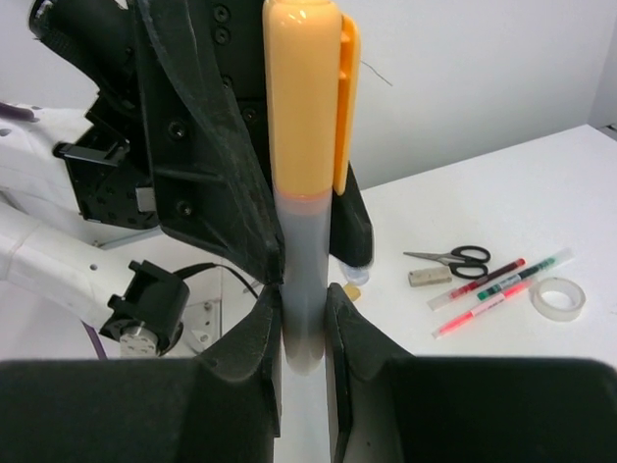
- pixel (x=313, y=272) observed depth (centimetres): 11
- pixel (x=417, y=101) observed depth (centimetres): 71
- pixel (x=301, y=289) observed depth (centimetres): 11
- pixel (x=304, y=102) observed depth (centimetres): 8
